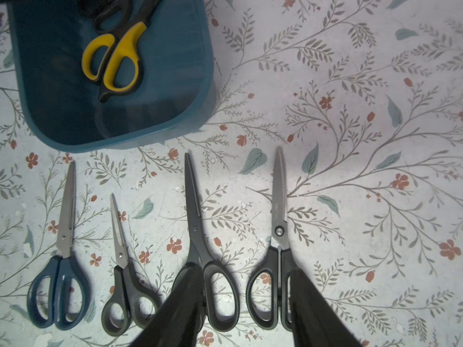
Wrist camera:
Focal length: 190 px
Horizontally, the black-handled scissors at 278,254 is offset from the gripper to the right.
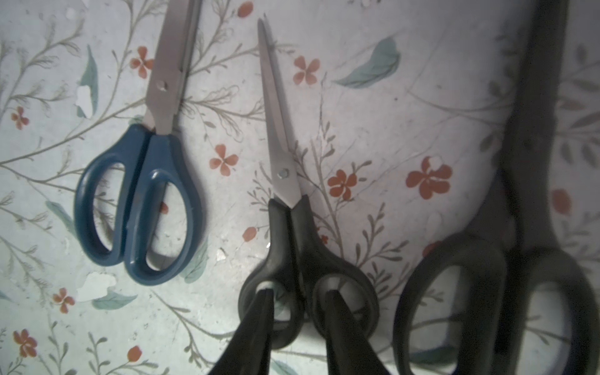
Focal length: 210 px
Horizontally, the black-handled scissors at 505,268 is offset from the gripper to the right.
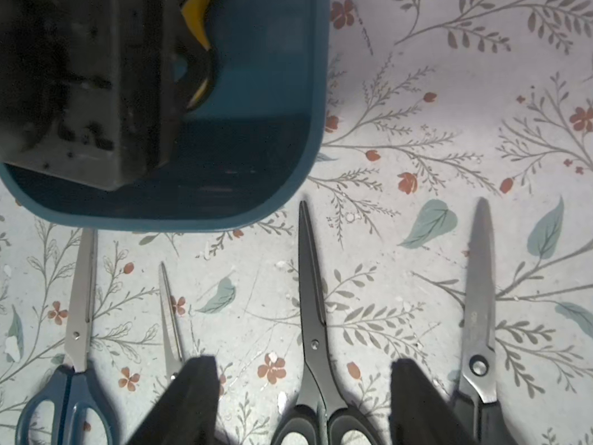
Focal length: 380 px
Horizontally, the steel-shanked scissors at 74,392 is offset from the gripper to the left.
